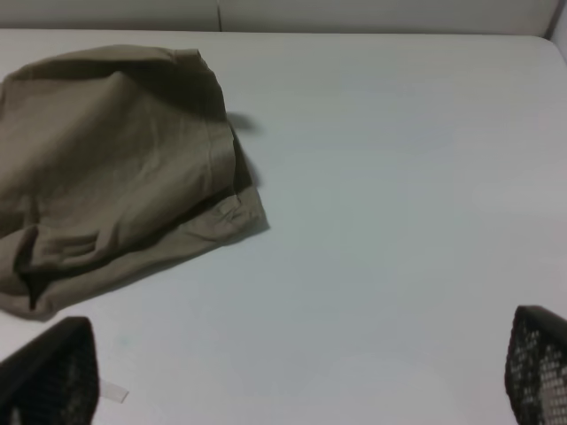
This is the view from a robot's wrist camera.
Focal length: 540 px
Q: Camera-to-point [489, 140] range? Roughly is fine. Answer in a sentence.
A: Point [489, 140] sits 566 millimeters from the camera.
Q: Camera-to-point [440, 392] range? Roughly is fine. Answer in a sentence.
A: Point [440, 392] sits 391 millimeters from the camera.
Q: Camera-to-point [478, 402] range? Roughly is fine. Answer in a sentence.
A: Point [478, 402] sits 387 millimeters from the camera.
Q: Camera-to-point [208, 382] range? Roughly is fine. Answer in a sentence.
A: Point [208, 382] sits 391 millimeters from the camera.
